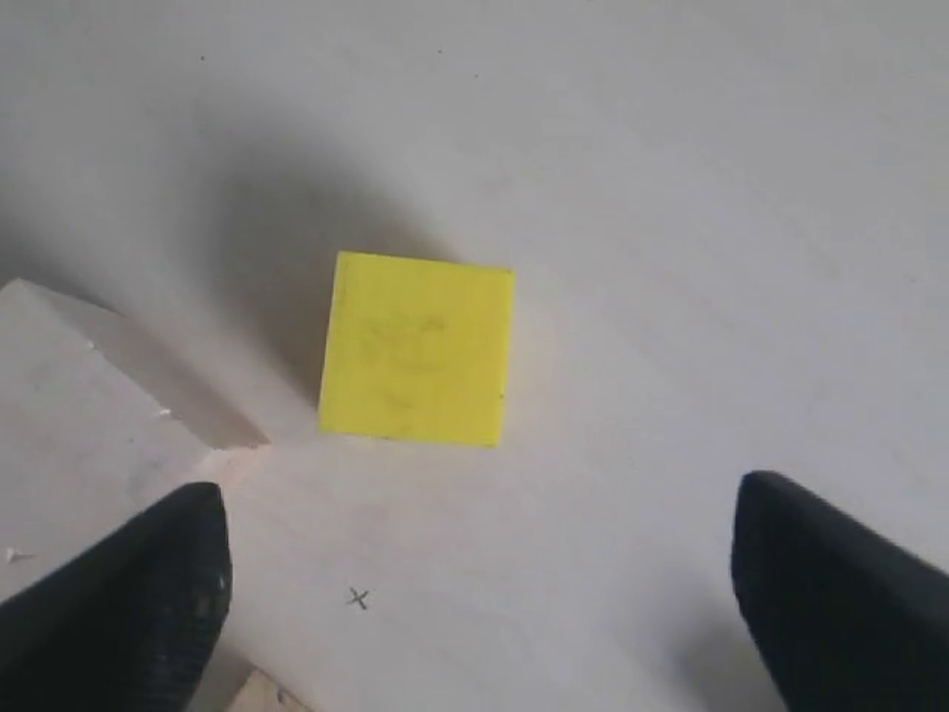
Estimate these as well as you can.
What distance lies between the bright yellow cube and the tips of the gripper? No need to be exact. about 12 centimeters
